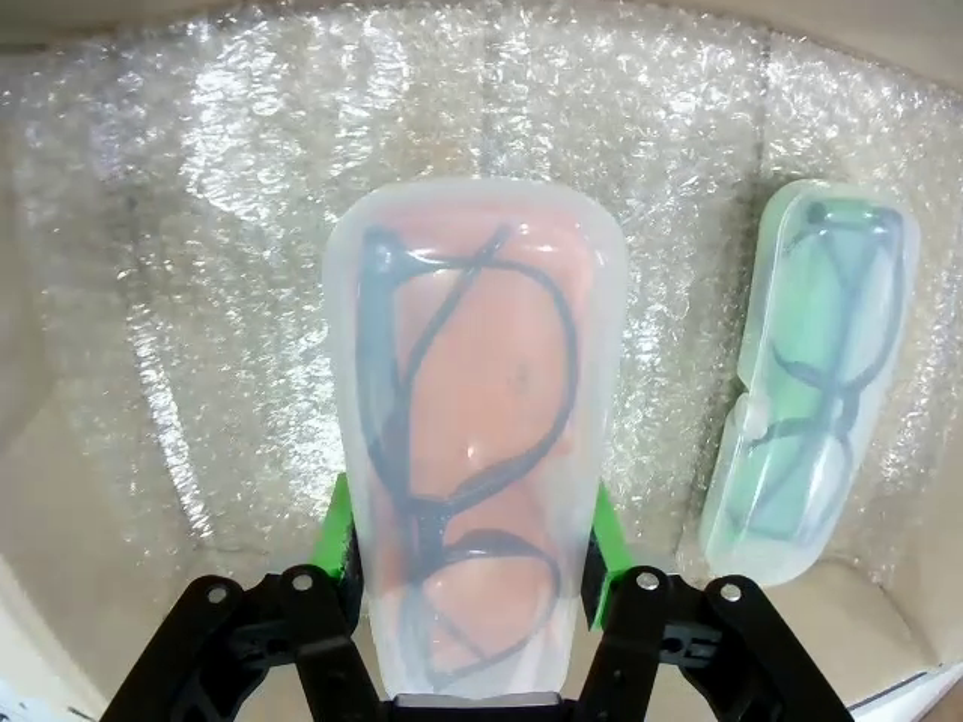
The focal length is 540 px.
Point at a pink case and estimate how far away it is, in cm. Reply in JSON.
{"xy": [474, 436], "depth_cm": 10.9}
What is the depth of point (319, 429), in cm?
18.7
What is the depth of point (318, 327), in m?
0.171
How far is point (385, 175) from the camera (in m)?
0.151
